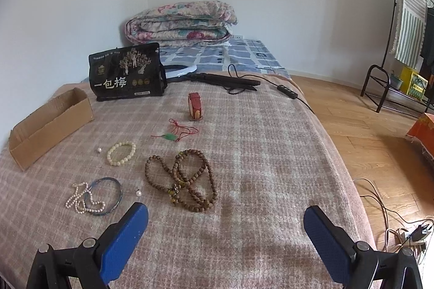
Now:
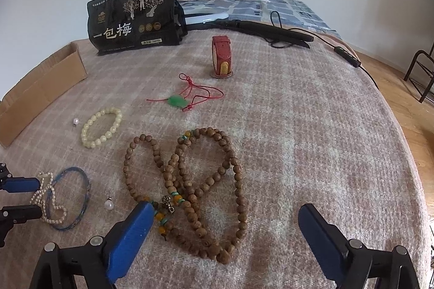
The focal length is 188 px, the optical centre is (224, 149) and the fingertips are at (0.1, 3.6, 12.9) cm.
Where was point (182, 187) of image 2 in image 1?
[181, 179]
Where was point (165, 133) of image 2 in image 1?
[166, 154]
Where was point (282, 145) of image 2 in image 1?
[233, 155]
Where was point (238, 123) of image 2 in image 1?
[208, 146]
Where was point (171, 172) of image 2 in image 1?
[175, 172]
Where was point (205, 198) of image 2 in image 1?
[194, 184]
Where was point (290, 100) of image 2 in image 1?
[238, 130]
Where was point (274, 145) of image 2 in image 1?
[229, 155]
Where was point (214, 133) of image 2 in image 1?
[195, 151]
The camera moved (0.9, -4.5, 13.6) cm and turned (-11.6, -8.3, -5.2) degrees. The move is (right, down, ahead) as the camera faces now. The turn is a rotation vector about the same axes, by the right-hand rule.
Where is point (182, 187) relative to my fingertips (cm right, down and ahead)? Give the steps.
Match in image 1: (181, 179)
Lens distortion: small
Corrected for the turn = (181, 179) rotated by (11.6, 8.3, 5.2) degrees = (209, 138)
Shift in y = 138 - 187 = -49 px
Pixels from centre = 138 - 149 = -11 px
Depth = (focal length × move down - pixels from centre × move ahead) / shift = (188 × (-4.5) - (-11) × 13.6) / (-49) = (-846 - (-149.6)) / (-49) = -696.4 / (-49) = 14.2 cm
Right of the camera ≈ -3.3 cm
Down from the camera ≈ 3.0 cm
From the fingertips = (right, down, depth) - fingertips = (-3.3, 3.0, 14.2) - (0.1, 3.6, 12.9) = (-3.4, -0.6, 1.3) cm
Between the fingers? maybe
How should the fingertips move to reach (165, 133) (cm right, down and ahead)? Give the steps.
Match in image 1: (166, 154)
Lens distortion: small
Corrected for the turn = (166, 154) rotated by (11.6, 8.3, 5.2) degrees = (196, 112)
Shift in x = 196 - 165 = 31 px
Pixels from centre = 196 - 224 = -28 px
Depth = (focal length × move right - pixels from centre × move ahead) / shift = (188 × 0.9 - (-28) × 13.6) / 31 = (169.2 - (-380.8)) / 31 = 550 / 31 = 17.7 cm
Right of the camera ≈ -5.8 cm
Down from the camera ≈ -1.6 cm
From the fingertips = (right, down, depth) - fingertips = (-5.8, -1.6, 17.7) - (0.1, 3.6, 12.9) = (-5.9, -5.2, 4.8) cm
Between the fingers? no
